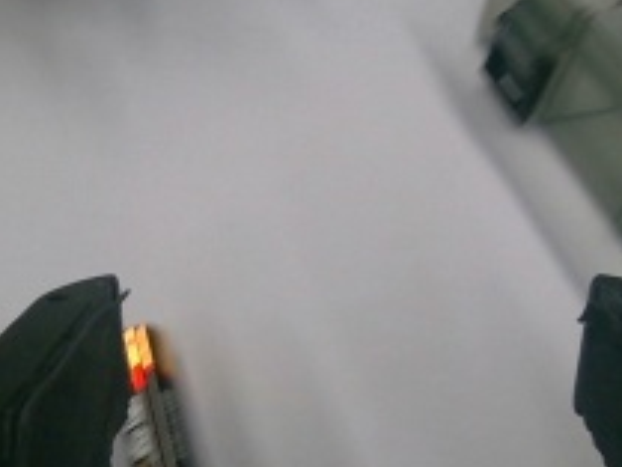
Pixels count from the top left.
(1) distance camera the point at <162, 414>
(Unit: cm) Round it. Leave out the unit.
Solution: 14
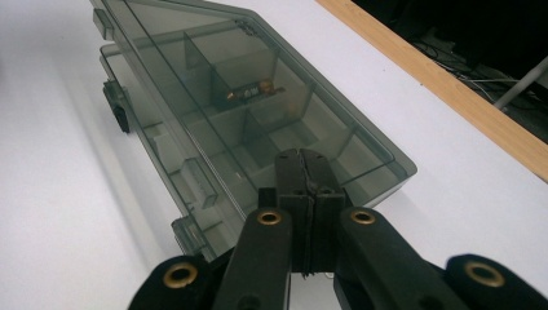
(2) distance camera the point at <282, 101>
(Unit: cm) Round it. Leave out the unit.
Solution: 21
